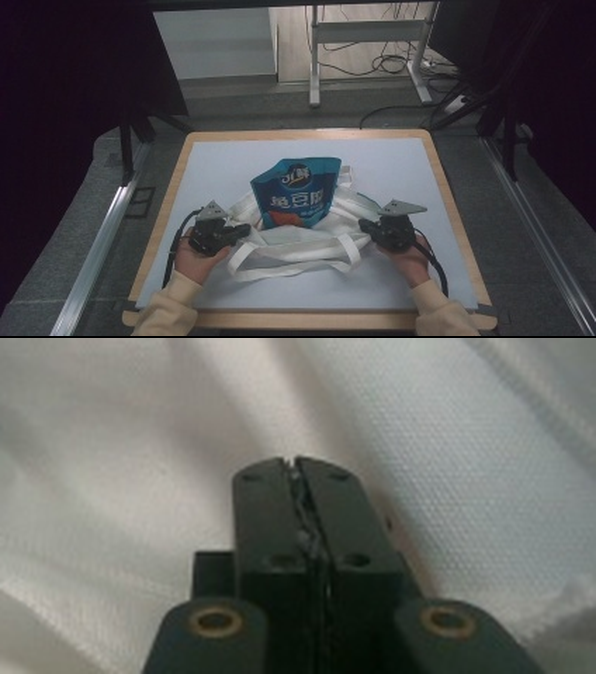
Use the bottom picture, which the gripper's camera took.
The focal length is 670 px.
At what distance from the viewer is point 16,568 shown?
0.360 feet

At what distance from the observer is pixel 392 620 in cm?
7.5

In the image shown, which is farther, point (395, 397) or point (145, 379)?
point (145, 379)

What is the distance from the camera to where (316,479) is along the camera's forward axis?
0.104 meters

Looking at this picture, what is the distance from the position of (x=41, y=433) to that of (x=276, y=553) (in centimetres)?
8.6

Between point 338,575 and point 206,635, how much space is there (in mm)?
18

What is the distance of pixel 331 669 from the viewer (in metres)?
0.082

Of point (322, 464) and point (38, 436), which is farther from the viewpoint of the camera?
point (38, 436)

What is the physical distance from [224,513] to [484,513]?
0.057m

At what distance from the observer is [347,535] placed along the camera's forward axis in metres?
0.088

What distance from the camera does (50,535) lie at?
0.133 m

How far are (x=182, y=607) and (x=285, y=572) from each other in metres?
0.013

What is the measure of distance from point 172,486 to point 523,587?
0.076 metres

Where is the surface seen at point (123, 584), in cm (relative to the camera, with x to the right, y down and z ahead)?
(-3.4, 1.5, 12.6)

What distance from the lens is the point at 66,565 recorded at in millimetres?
124

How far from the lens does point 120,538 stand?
0.451 feet

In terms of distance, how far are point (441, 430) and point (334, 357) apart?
0.026 m

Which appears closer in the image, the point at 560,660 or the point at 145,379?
the point at 560,660

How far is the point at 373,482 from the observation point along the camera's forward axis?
111 mm

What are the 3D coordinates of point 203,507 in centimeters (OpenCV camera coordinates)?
(-2.0, 0.0, 14.1)

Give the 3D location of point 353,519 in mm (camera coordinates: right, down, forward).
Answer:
(7, 2, 91)
